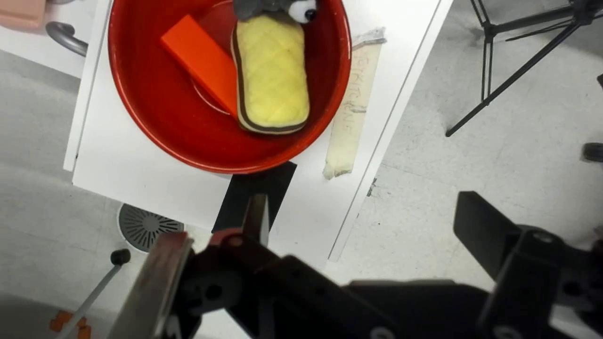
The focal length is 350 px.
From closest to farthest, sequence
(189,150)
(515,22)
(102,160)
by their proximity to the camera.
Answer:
(189,150) < (102,160) < (515,22)

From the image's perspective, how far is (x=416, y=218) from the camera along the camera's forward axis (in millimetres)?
1259

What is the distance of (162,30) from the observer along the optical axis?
252 millimetres

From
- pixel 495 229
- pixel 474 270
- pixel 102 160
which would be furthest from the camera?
pixel 474 270

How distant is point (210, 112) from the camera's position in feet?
0.94

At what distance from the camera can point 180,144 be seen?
252mm

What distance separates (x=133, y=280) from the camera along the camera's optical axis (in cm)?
130.1

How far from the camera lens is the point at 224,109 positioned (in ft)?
0.95

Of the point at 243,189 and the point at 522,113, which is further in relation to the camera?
the point at 522,113

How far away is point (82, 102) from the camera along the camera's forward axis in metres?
0.29

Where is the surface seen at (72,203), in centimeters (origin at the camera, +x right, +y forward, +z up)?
(-80.9, 122.8, -12.0)

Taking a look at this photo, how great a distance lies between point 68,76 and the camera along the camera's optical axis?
1.12 m

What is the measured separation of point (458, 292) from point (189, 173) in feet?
0.85

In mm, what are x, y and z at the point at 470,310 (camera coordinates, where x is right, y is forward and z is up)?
(43, 88, -36)

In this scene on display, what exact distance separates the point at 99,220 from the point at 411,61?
1292 mm

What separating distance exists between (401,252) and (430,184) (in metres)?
0.28

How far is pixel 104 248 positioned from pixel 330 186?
1253mm

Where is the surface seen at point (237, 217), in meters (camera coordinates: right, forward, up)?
(-0.059, 0.319, -0.044)

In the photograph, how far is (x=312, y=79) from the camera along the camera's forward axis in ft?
0.86

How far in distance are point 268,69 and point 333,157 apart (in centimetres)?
10.5

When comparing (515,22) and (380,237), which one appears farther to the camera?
(380,237)

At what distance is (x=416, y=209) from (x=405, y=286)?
121.9cm

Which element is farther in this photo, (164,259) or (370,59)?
(370,59)
